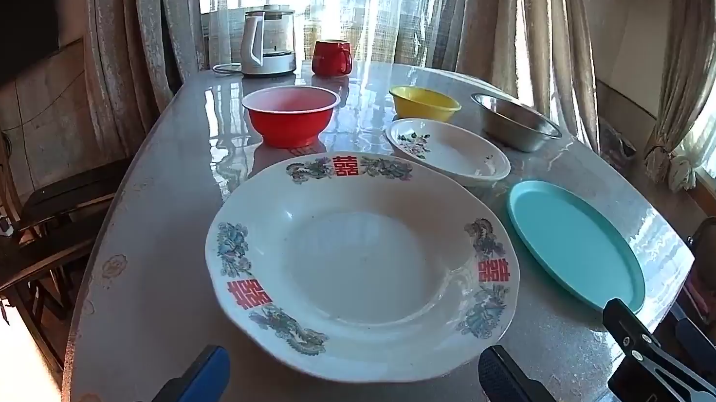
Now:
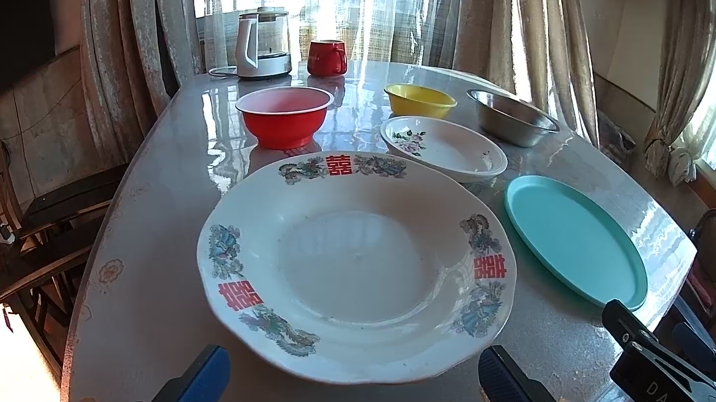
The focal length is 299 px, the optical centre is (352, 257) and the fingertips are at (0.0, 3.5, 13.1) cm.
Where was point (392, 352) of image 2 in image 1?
[399, 352]
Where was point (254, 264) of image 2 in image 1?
[261, 262]
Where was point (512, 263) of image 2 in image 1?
[516, 267]
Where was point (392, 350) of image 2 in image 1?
[399, 350]
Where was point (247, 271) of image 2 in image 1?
[255, 269]
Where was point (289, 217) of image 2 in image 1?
[297, 216]
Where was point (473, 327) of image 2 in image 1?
[478, 328]
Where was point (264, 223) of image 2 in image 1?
[271, 221]
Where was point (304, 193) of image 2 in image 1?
[311, 192]
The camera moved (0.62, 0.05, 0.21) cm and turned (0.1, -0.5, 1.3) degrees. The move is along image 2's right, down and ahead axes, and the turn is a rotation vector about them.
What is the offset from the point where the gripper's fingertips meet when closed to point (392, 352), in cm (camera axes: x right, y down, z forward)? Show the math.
Same point in image 1: (399, 352)
Lens distortion: small
Without the rotation = (399, 352) rotated by (-0.1, 0.5, -1.3) degrees = (404, 352)
Parallax in x = 404 − 392 = 12 px
Pixels from centre = 404 − 352 = 52 px
Depth = (focal length × move right − pixels from centre × move ahead) / parallax = (299 × 0.62 − 52 × 0.21) / 12 = (185.38 − 10.92) / 12 = 174.46 / 12 = 14.5 cm
Right of the camera ≈ 2.0 cm
Down from the camera ≈ 4.8 cm
From the fingertips = (right, down, depth) − fingertips = (2.0, 4.8, 14.5) − (0.0, 3.5, 13.1) = (2.0, 1.3, 1.4) cm
Between the fingers? maybe
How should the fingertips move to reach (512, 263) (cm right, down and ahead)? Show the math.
Same point in image 1: (516, 267)
Lens distortion: too large to triangulate
Depth ≈ 17.2 cm
Right of the camera ≈ 10.3 cm
Down from the camera ≈ 0.4 cm
From the fingertips = (right, down, depth) − fingertips = (10.3, 0.4, 17.2) − (0.0, 3.5, 13.1) = (10.3, -3.1, 4.1) cm
Between the fingers? no
